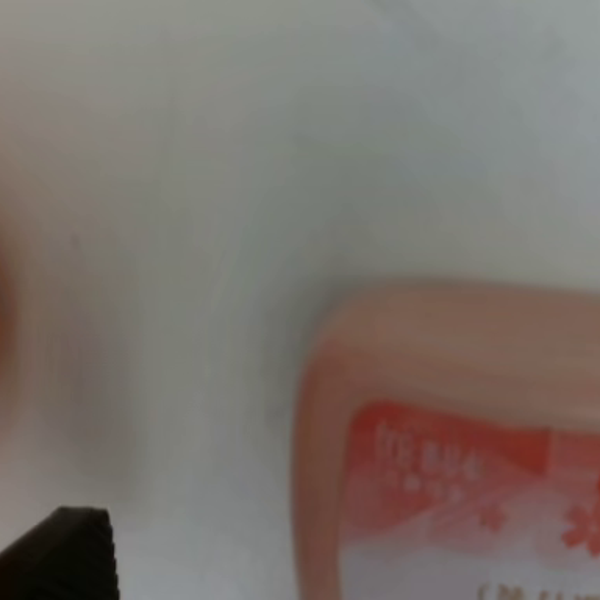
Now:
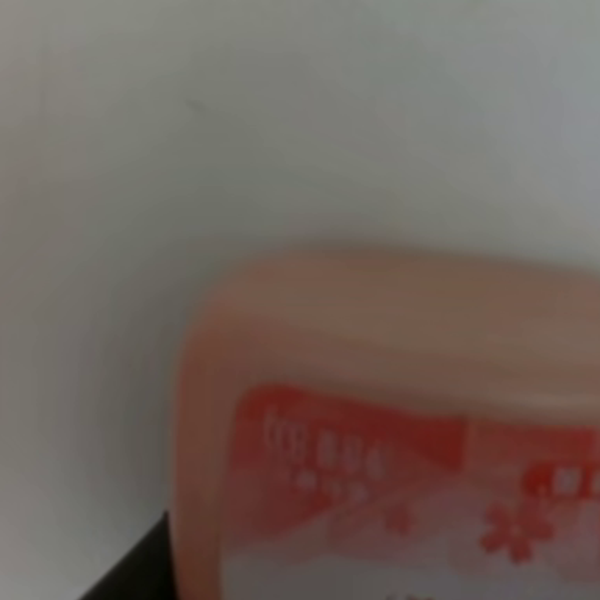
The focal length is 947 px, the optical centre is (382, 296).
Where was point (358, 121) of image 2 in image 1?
[440, 154]
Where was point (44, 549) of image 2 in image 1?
[148, 533]
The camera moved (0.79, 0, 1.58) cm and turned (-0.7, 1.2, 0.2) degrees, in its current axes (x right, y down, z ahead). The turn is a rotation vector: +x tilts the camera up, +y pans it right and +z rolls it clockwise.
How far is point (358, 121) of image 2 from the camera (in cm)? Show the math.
In image 1: (440, 154)
Lens distortion: small
Corrected for the turn = (440, 154) rotated by (0.7, -1.2, -0.2) degrees = (420, 142)
Parallax in x = 420 - 358 = 62 px
Pixels from centre = 420 - 382 = 38 px
Depth = (focal length × move right - pixels from centre × move ahead) / parallax = (947 × 0.79 - 38 × 1.58) / 62 = (748.13 - 60.04) / 62 = 688.09 / 62 = 11.1 cm
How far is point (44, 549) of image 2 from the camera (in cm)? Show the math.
In image 1: (148, 533)
Lens distortion: small
Corrected for the turn = (148, 533) rotated by (0.7, -1.2, -0.2) degrees = (128, 523)
Parallax in x = 128 - 44 = 84 px
Pixels from centre = 128 - 382 = -254 px
Depth = (focal length × move right - pixels from centre × move ahead) / parallax = (947 × 0.79 - (-254) × 1.58) / 84 = (748.13 - (-401.32)) / 84 = 1149.45 / 84 = 13.7 cm
